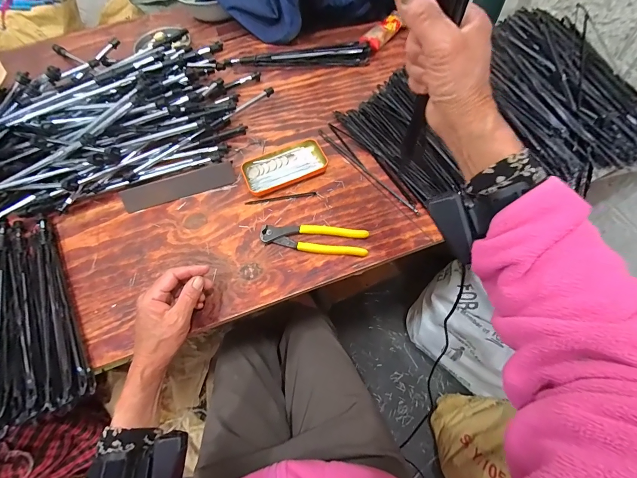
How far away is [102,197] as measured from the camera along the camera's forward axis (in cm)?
56.4

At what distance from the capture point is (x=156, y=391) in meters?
0.381

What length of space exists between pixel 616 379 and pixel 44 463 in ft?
2.693

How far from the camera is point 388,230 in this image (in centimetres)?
48.6

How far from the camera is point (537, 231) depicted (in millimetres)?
231

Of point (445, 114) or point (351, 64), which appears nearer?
point (445, 114)

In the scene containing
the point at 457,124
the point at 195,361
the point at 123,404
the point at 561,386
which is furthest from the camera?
the point at 195,361

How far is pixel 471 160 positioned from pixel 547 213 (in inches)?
3.02

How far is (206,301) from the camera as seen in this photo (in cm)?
44.9

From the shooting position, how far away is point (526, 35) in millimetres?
552

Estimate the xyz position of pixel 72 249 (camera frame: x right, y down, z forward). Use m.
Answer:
(-0.416, 0.019, 0.516)

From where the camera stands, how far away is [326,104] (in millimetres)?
648

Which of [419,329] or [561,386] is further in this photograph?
[419,329]

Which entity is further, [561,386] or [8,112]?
[8,112]

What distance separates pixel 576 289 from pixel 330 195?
1.190 feet

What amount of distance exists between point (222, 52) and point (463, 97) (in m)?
0.721

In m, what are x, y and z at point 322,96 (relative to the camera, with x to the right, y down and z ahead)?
(0.009, -0.309, 0.658)

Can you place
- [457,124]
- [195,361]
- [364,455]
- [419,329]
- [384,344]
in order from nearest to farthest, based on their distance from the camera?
[457,124]
[364,455]
[195,361]
[419,329]
[384,344]

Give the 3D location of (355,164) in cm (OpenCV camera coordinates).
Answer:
(6.8, -13.5, 55.5)

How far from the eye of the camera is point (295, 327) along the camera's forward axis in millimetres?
675

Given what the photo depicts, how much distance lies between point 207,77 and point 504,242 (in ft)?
2.385

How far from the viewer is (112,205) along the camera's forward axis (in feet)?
1.807

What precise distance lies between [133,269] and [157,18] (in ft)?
2.748
